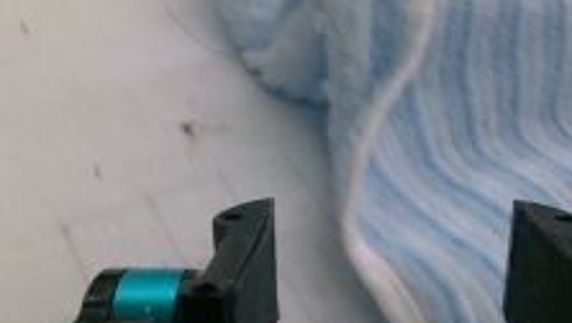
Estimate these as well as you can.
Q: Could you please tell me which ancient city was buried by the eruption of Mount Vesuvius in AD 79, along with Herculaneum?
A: Pompeii was buried by that eruption, along with Herculaneum.
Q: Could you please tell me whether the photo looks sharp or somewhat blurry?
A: The photo looks somewhat blurry, with soft detail overall.
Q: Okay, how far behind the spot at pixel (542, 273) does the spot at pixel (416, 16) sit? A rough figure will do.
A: 7 centimetres
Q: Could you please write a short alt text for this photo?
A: A striped, fuzzy piece of fabric lies on a pale, marked surface, seen from a gripper's camera.
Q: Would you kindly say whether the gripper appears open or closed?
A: The gripper appears open, with a clear gap between its two dark fingers.
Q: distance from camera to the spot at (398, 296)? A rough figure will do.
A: 12 centimetres
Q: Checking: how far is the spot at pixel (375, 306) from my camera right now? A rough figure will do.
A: 13 centimetres
